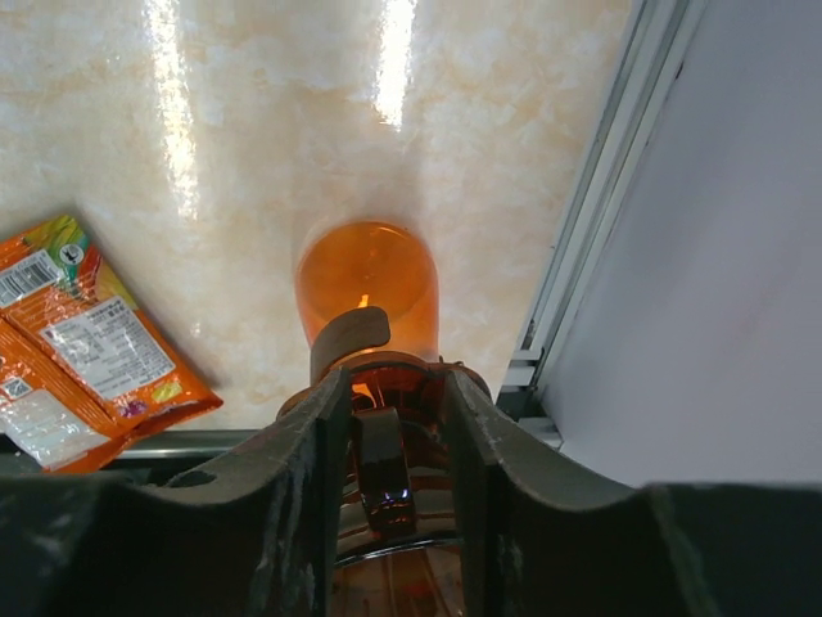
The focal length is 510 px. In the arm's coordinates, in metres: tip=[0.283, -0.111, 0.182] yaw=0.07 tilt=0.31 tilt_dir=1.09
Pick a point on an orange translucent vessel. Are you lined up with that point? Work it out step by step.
Orange translucent vessel: pixel (366, 262)
Where the gripper would land: (353, 179)
Error right in the picture ≈ 0.003 m
Error up in the picture ≈ -0.041 m
Picture right, in the arm's axes = (cos(yaw), sin(yaw)) = (cos(0.07), sin(0.07)) = (0.998, 0.070)
Picture up, in the arm's axes = (-sin(yaw), cos(yaw)) = (-0.070, 0.998)
Move = error right * picture right + error up * picture up = 0.003 * (0.998, 0.070) + (-0.041) * (-0.070, 0.998) = (0.006, -0.041) m
New position = tip + move = (0.283, -0.111) + (0.006, -0.041) = (0.289, -0.152) m
Length of the move = sqrt(0.006^2 + (-0.041)^2) = 0.041 m
Lined up (within 0.02 m)? 0.041 >= 0.02, so no
